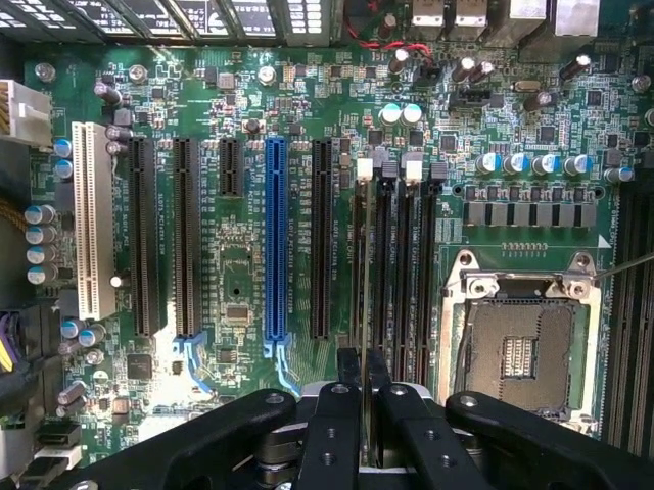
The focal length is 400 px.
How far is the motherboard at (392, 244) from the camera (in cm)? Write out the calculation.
True size ≈ 26.0 cm
Edge pixels: (57, 255), (615, 238)
Size in pixels = √((615 − 57)² + (255 − 238)²) = 558 px
Distance from the camera = focal length × true size / size in pixels = 400 × 26.0 / 558 = 18.6 cm
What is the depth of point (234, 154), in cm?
17.2
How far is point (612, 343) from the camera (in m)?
0.191
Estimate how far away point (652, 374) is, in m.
0.192
